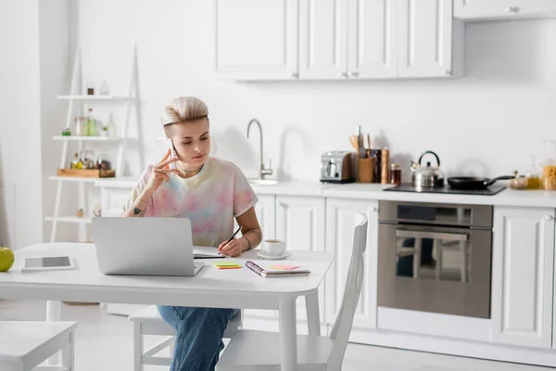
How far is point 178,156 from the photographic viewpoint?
2973 mm

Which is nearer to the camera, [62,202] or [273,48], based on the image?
[273,48]

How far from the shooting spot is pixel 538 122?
14.4 feet

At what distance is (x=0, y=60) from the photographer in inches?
212

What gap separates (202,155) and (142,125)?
259 centimetres

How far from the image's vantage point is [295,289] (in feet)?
7.36

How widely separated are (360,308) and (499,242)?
887 mm

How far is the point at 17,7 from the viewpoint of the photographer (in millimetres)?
5301

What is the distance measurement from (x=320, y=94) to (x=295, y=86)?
0.18 meters

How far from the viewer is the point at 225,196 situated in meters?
3.07

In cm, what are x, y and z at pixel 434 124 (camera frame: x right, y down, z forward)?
(96, -37, 461)

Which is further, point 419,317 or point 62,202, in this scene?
point 62,202

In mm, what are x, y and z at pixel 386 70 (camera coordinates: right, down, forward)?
(635, -667, 4363)

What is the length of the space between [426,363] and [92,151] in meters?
2.92

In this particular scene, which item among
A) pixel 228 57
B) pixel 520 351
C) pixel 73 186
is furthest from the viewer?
pixel 73 186

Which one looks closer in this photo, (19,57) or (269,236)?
(269,236)

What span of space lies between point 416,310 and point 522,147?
3.84ft

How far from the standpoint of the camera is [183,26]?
5.22 meters

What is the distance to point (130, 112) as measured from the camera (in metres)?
5.42

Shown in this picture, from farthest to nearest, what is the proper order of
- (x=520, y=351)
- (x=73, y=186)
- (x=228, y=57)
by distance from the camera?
(x=73, y=186) > (x=228, y=57) > (x=520, y=351)

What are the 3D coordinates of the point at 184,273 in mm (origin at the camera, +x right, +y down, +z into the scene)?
(-301, 283, 2418)

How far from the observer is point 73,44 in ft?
18.2

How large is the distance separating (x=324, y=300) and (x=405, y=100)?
1339 millimetres
